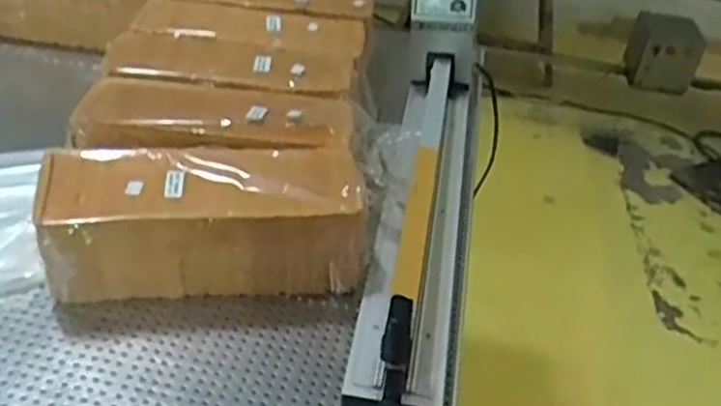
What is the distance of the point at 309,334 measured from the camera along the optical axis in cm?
84.2

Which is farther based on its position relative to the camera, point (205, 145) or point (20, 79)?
point (20, 79)

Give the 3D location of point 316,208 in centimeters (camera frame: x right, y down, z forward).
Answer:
(-4.7, 0.6, 81.4)

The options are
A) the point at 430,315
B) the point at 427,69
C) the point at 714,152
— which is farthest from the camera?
the point at 714,152

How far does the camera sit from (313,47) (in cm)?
112.0

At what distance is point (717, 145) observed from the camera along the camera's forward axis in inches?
100.46

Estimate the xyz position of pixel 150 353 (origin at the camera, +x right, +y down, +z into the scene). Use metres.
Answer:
(-0.222, 0.159, 0.804)

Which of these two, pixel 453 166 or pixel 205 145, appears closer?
pixel 205 145

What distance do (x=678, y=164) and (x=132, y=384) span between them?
2.072 m

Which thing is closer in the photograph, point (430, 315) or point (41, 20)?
point (430, 315)

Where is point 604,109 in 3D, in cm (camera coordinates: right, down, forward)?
(84.8, -32.4, 264.7)

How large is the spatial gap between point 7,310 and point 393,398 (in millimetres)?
427

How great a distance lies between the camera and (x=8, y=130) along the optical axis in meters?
1.292

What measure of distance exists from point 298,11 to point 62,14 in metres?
0.383

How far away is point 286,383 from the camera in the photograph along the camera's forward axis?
0.789 meters

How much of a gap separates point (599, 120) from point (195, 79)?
1979mm

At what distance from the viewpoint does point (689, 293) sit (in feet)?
6.829

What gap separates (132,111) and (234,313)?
281 millimetres

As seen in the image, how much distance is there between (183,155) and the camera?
868mm

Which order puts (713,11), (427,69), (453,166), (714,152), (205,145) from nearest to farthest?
(205,145) < (453,166) < (427,69) < (713,11) < (714,152)

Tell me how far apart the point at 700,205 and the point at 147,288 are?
72.19 inches

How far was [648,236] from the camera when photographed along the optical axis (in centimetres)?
223.7

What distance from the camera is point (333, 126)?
0.919 metres
